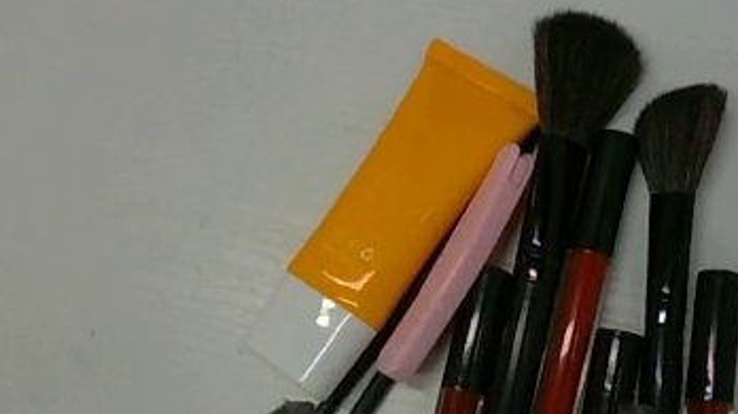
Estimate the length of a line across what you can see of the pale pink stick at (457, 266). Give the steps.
Physical size ≈ 7.8 cm
Edges: (391, 379), (525, 153)
Apparent size = √((525 − 391)² + (379 − 153)²) = 263 px
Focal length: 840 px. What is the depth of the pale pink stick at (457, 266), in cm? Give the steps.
Distance = focal length × physical size ÷ apparent size = 840 × 7.8 ÷ 263 = 24.9 cm
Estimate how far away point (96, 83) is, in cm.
29.5
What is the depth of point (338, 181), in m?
0.274
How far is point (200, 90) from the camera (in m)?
0.288
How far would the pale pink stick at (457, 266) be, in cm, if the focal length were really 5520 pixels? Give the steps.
Distance = focal length × physical size ÷ apparent size = 5520 × 7.8 ÷ 263 = 163.7 cm
